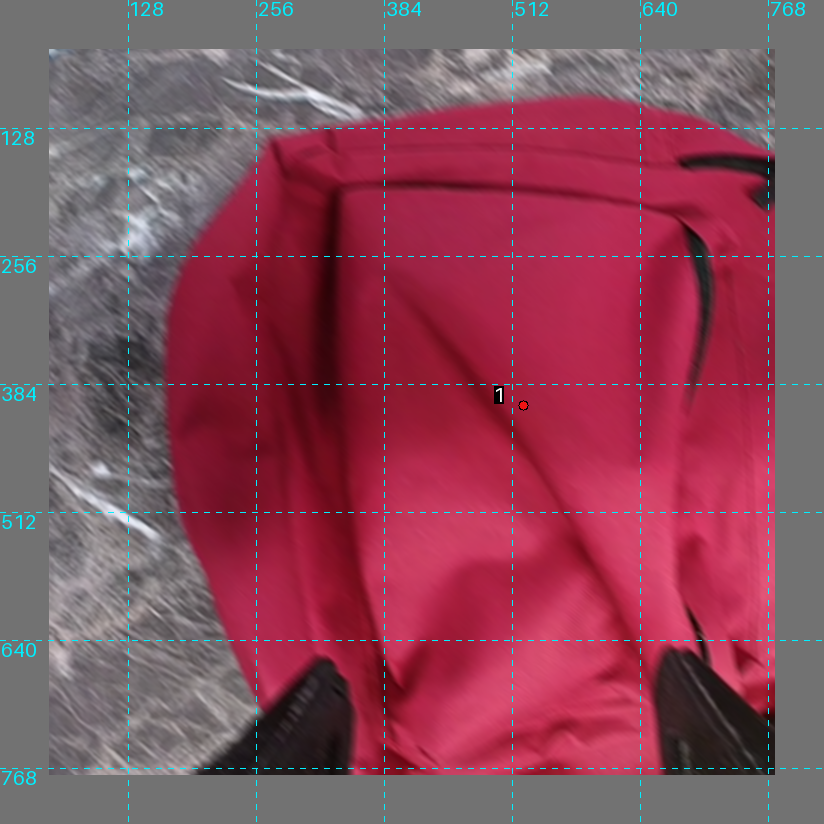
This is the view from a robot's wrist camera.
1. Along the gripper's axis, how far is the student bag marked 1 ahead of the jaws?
About 106 millimeters
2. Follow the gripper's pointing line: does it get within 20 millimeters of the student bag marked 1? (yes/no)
Yes
